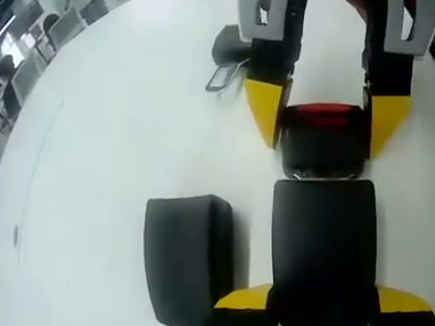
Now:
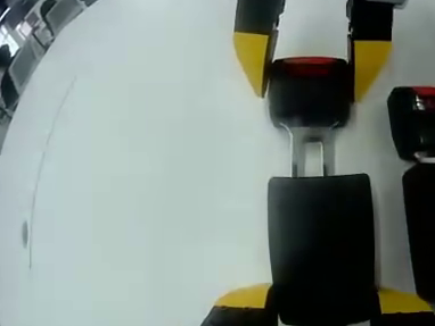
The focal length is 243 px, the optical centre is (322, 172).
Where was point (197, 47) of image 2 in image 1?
[148, 78]
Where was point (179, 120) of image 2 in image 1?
[123, 143]
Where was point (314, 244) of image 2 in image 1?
moved
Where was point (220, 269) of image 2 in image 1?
[132, 266]
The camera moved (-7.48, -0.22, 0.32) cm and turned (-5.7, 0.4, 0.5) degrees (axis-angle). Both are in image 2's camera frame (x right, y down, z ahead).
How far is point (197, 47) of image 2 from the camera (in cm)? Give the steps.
In image 1: (148, 78)
Lens distortion: too large to triangulate
Depth by eye ≈ 18.3 cm
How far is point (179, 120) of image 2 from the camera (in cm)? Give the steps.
In image 1: (123, 143)
Lens distortion: too large to triangulate
Depth by eye ≈ 15.7 cm
